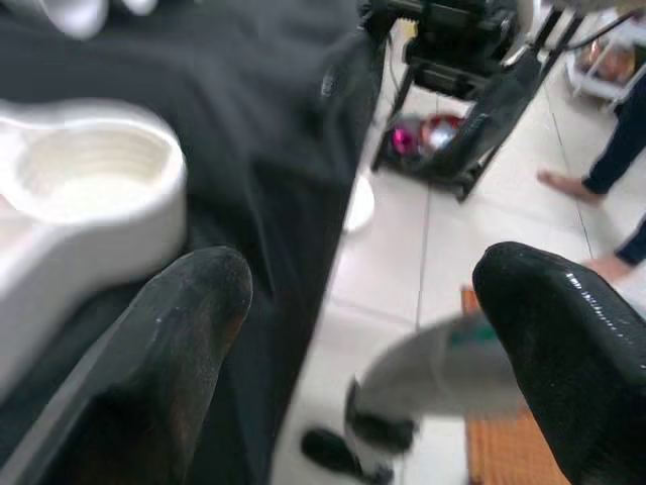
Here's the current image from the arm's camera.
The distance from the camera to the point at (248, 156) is 191 millimeters.
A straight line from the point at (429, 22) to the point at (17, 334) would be 228 millimeters long.
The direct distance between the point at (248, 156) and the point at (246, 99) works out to 39 millimeters.
